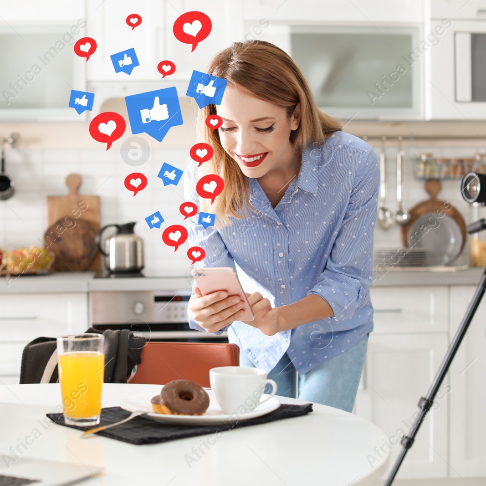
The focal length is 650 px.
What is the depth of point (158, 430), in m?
0.858
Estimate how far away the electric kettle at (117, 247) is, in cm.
267.4
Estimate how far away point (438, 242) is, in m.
3.047
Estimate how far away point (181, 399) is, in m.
0.904
